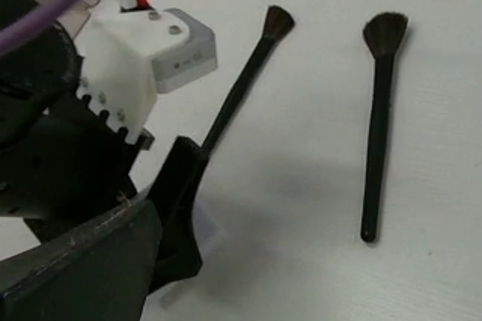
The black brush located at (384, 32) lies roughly 0.34 meters from the fingertips.
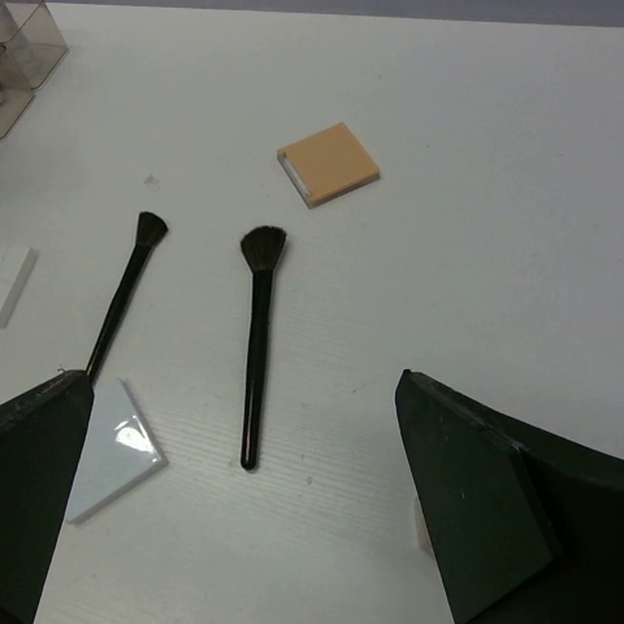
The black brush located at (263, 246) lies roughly 0.27 meters from the fingertips.
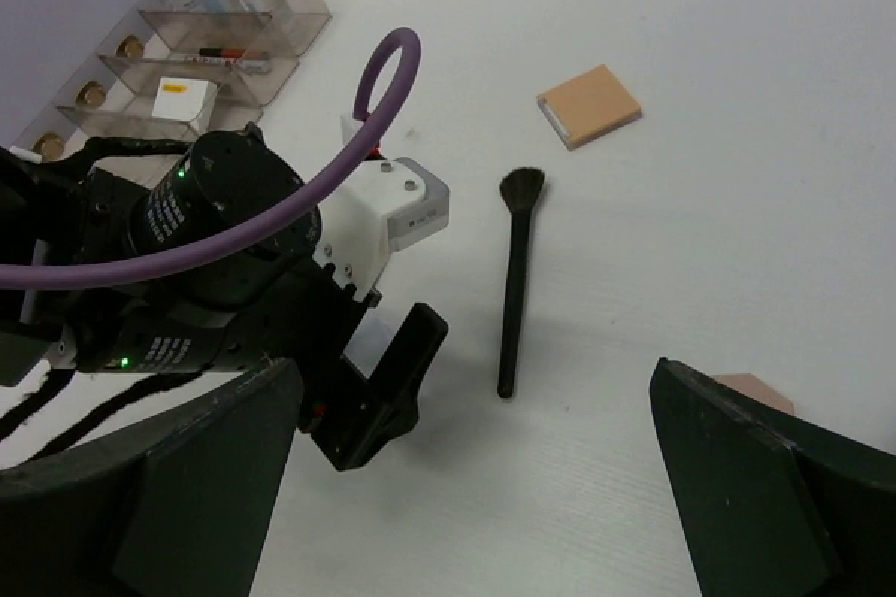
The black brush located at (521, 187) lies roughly 0.33 meters from the fingertips.
